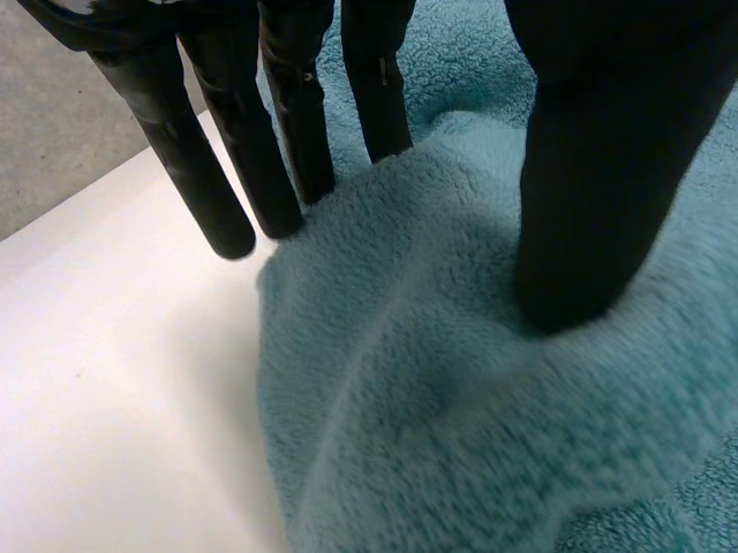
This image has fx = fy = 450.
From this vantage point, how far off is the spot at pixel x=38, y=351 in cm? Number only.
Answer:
28.3
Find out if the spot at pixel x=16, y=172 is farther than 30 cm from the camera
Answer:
yes
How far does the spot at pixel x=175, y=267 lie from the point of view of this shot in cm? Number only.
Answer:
30.3
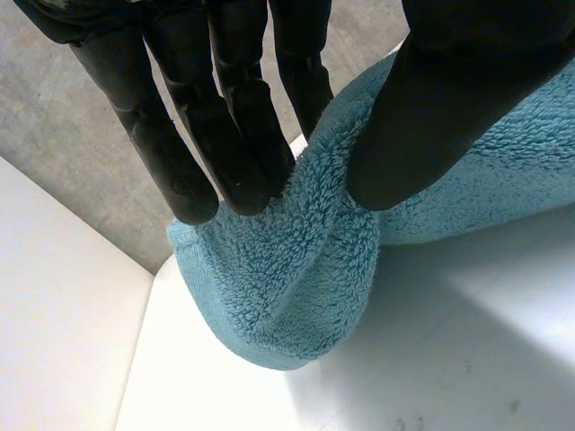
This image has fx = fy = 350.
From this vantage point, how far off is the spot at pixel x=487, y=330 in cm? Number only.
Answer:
15.8
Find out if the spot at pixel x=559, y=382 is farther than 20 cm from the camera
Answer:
no
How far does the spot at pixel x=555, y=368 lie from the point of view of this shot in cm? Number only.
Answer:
13.0
